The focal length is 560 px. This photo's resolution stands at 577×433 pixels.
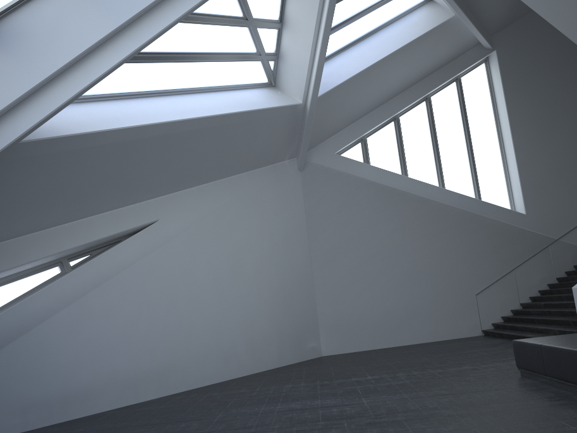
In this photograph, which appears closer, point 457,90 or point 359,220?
point 359,220

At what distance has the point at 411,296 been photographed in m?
17.3

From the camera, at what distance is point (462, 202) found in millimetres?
18358

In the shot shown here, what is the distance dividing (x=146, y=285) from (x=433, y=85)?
12.3m

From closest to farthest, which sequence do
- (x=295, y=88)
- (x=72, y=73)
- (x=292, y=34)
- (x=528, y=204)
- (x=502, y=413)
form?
(x=502, y=413) < (x=72, y=73) < (x=292, y=34) < (x=295, y=88) < (x=528, y=204)

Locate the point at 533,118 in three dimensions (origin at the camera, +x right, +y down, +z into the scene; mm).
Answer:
(8487, -3391, 19616)

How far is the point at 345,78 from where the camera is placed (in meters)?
16.2

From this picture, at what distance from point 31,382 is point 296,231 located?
893cm

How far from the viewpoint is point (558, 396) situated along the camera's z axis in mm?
7120

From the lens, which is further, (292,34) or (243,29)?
(292,34)

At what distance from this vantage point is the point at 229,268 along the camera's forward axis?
44.5 feet

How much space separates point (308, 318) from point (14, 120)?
33.6 feet

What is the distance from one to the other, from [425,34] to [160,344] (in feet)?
39.5

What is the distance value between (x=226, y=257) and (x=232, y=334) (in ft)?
5.99

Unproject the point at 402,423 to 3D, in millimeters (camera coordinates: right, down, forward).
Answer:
(1319, 2392, 6479)

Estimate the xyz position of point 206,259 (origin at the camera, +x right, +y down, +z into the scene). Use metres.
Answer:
(-1.89, 1.00, 12.97)

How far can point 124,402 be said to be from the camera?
10355 mm

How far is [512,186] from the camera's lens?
1938cm

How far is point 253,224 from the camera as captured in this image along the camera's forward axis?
14736mm

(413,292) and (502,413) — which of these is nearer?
(502,413)

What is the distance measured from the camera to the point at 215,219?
13.5 metres

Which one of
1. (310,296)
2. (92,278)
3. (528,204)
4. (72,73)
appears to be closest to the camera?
(72,73)

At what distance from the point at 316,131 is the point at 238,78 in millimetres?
3546
